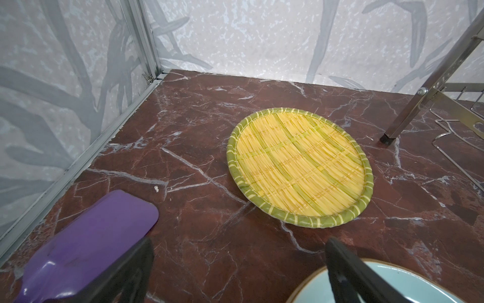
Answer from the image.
Compared with the jaws, the teal plate near (419, 289) is further to the right in the image.
The gripper is, relative to the yellow ribbed plate near (300, 167) in this image, on the left.
In terms of distance from the viewer, the yellow ribbed plate near (300, 167) is, compared with the teal plate near (419, 289), farther.
